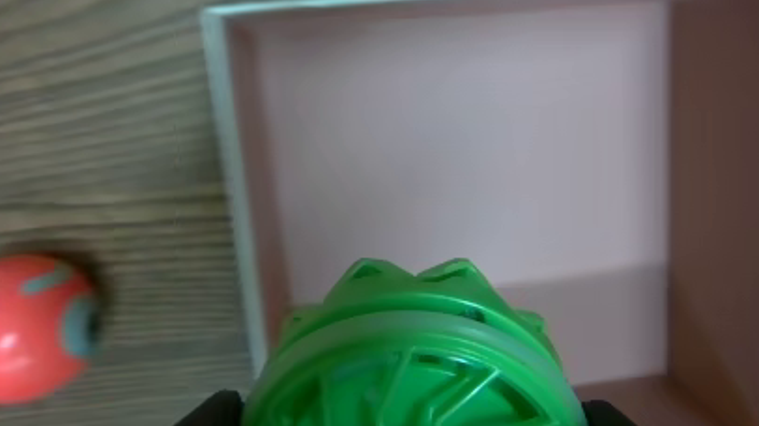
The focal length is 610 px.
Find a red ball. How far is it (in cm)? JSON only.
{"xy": [15, 311], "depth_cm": 22.0}
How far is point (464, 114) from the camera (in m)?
0.276
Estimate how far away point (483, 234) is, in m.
0.289
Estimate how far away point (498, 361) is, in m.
0.087
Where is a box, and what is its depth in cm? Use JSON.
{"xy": [552, 129], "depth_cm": 28.3}
